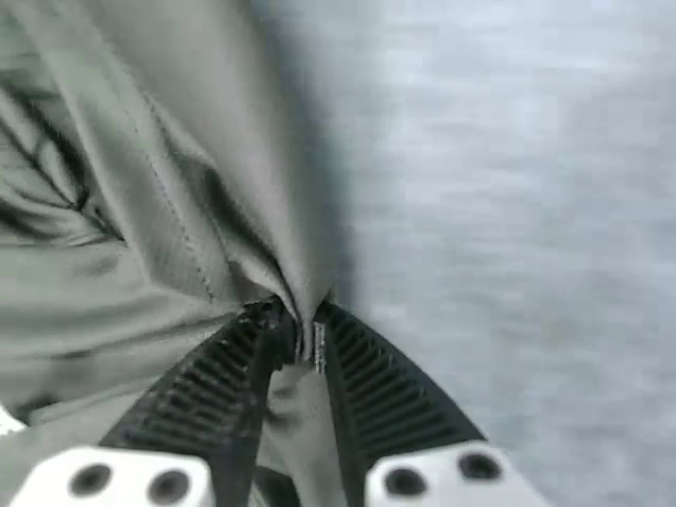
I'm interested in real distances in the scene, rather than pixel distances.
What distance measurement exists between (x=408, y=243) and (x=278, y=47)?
6.3cm

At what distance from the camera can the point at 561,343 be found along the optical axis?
5.54 inches

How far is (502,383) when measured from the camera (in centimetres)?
14.6

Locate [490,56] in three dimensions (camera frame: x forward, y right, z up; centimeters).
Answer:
(12.2, 4.0, 4.8)

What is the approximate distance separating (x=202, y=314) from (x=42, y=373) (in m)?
0.054

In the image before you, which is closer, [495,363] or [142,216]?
[142,216]

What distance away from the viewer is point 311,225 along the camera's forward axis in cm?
12.3

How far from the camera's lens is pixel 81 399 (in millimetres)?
147

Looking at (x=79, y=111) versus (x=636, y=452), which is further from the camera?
(x=636, y=452)

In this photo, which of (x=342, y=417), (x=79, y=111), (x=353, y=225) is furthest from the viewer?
(x=353, y=225)

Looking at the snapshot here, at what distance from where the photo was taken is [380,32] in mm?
122

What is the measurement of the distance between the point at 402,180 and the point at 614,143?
0.179ft

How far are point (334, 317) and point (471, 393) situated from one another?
0.184ft

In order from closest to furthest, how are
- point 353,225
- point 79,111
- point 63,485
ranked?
point 63,485, point 79,111, point 353,225

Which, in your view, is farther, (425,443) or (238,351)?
(238,351)

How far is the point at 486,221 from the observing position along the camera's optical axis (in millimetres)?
133

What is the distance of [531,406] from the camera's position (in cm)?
14.7

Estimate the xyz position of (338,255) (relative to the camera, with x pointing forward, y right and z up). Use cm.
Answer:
(13.8, 0.2, -0.2)

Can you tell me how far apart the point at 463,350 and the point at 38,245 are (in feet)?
0.401

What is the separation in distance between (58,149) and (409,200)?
93 millimetres

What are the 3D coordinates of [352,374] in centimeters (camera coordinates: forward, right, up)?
(10.2, 0.4, -2.7)

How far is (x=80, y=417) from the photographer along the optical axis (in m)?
0.145

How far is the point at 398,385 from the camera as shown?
9.8cm
